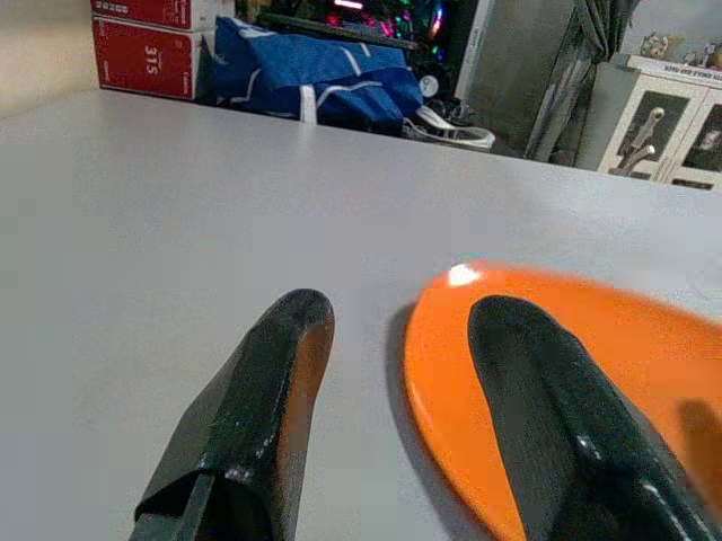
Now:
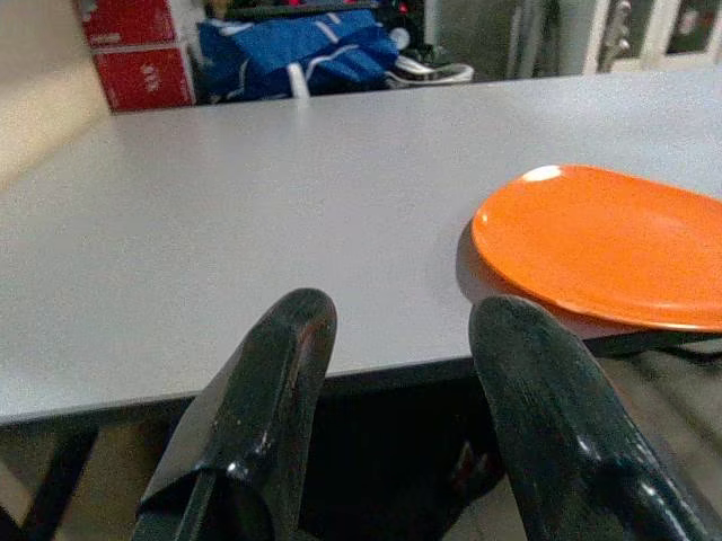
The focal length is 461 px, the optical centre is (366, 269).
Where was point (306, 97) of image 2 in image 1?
[313, 123]
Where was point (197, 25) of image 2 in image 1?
[217, 19]
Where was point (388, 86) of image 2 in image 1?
[403, 133]
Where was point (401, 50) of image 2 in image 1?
[426, 98]
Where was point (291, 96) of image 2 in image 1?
[298, 118]
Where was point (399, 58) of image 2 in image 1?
[423, 107]
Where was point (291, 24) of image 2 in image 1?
[317, 44]
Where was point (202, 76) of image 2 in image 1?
[209, 73]
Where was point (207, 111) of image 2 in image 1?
[205, 110]
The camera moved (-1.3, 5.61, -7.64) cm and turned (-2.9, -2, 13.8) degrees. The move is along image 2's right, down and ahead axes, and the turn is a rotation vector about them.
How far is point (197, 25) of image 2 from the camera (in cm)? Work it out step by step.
Match in image 1: (217, 19)
Lens distortion: small
With the camera's turn undone = (217, 19) rotated by (2.9, 2, -13.8) degrees = (172, 34)
Disparity in x = 172 - 197 = -25 px
Pixels from centre = 172 - 366 = -194 px
Depth = (focal length * move right - pixels from centre * move ahead) / disparity = (461 * (-1.3) - (-194) * (-7.64)) / (-25) = (-599.3 - 1482.16) / (-25) = -2081.46 / (-25) = 83.3 cm
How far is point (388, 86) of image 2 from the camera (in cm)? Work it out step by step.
Match in image 1: (403, 133)
Lens distortion: small
With the camera's turn undone = (403, 133) rotated by (2.9, 2, -13.8) degrees = (383, 100)
Disparity in y = 100 - 86 = 14 px
Pixels from centre = 100 - 269 = -169 px
Depth = (focal length * move down - pixels from centre * move ahead) / disparity = (461 * 5.61 - (-169) * (-7.64)) / 14 = (2586.21 - 1291.16) / 14 = 1295.05 / 14 = 92.5 cm
